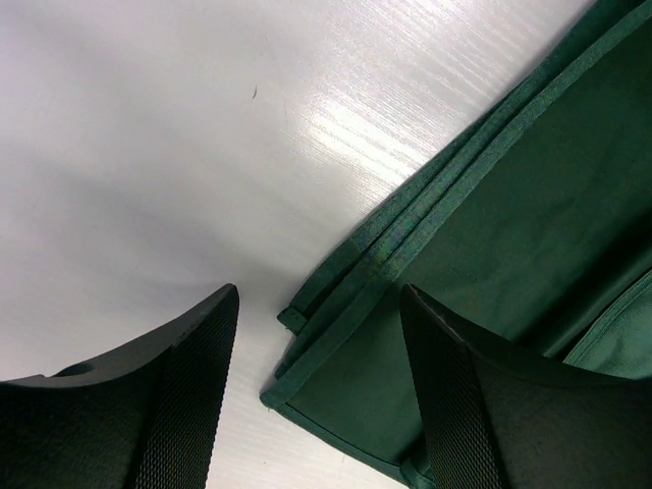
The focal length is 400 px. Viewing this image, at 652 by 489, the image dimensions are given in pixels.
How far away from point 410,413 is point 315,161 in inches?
4.70

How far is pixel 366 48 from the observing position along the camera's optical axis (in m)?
0.132

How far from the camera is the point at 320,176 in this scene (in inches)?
5.63

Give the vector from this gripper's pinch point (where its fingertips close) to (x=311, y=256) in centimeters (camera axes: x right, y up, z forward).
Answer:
(-0.3, 1.5, 0.3)

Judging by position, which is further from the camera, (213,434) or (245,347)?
(245,347)

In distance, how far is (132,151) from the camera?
0.434 ft

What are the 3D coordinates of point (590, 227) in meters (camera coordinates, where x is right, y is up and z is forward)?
(0.108, 0.008, 0.162)

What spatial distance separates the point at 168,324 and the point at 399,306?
0.300 ft

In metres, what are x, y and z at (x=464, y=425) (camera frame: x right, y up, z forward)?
(0.030, -0.039, 0.088)

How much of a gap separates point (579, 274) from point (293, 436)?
0.467ft

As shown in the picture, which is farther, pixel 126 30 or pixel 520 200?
pixel 520 200

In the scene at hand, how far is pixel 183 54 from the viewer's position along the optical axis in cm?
12.5

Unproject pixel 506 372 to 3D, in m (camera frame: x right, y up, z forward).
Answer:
(0.033, -0.023, 0.072)

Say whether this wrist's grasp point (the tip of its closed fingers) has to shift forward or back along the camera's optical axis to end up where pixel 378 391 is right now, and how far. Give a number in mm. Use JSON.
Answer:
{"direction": "forward", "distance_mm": 25}

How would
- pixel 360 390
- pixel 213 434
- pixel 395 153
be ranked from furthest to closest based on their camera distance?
pixel 360 390 > pixel 395 153 > pixel 213 434

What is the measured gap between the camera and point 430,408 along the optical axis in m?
0.114

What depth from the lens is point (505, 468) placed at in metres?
0.070

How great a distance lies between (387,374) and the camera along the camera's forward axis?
172 millimetres

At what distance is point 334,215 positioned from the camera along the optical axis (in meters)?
0.148

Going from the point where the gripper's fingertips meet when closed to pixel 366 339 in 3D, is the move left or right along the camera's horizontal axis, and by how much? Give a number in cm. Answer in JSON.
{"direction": "right", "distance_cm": 1.9}

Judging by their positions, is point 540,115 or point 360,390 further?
point 360,390

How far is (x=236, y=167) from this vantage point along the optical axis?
13.8 centimetres

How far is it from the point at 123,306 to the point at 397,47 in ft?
0.440

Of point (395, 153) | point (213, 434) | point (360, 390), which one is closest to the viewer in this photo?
point (213, 434)

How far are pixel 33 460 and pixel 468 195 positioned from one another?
0.468ft

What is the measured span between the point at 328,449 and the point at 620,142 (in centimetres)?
17.7

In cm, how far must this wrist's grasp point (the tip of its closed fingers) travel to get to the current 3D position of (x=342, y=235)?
2.4
